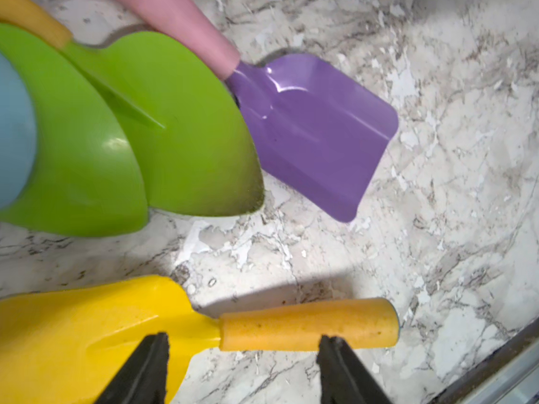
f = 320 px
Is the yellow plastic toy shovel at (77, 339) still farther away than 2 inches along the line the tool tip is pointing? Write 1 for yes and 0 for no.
0
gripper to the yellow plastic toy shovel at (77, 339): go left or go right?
left
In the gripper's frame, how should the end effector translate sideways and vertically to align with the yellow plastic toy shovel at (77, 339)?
left: 2.9 inches, then down: 1.5 inches
